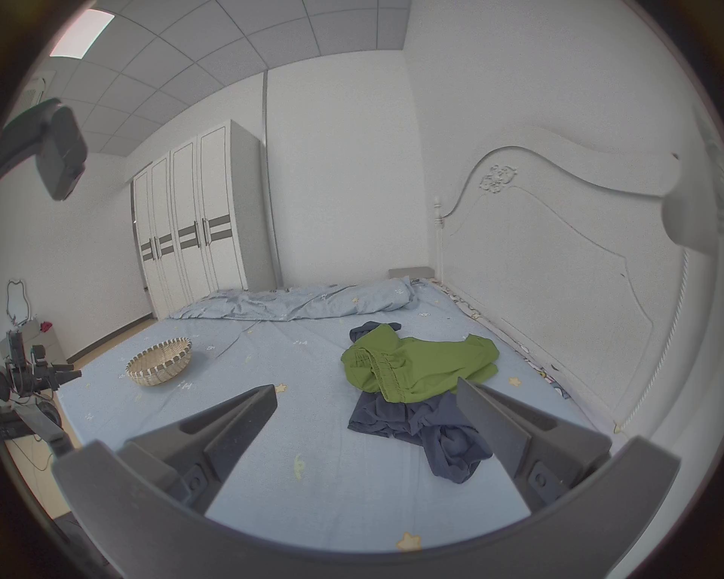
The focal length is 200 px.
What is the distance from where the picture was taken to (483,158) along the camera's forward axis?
589 mm

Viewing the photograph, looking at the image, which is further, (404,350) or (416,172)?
(416,172)

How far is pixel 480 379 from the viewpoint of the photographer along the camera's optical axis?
38.7 cm

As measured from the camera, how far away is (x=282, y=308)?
0.96 m

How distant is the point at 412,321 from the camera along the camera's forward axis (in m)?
0.80

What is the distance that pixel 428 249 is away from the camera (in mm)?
1831

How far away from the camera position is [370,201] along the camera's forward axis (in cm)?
175.1

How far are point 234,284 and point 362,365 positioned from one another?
1556mm

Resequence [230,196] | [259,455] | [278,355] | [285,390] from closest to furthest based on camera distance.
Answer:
[259,455] < [285,390] < [278,355] < [230,196]

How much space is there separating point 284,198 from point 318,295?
4.258 feet

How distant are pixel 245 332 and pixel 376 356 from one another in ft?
2.30

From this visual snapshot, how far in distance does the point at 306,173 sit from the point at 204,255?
47.88 inches

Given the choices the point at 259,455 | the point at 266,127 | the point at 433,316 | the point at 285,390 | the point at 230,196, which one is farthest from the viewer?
the point at 266,127

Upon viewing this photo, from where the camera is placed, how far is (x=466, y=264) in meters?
0.91

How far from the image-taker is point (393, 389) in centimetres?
32.4

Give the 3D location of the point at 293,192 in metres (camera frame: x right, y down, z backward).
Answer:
(-0.667, -0.966, -1.747)

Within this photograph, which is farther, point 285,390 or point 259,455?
point 285,390

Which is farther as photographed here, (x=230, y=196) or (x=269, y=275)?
(x=269, y=275)

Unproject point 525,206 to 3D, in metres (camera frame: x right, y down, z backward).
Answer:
(0.483, -0.245, -0.439)

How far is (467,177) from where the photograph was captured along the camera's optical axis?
0.75 metres

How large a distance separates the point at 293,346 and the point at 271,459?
0.43 metres

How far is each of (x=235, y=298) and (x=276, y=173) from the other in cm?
135.6

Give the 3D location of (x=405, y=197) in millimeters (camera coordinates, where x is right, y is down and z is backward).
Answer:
(422, -880, -1725)
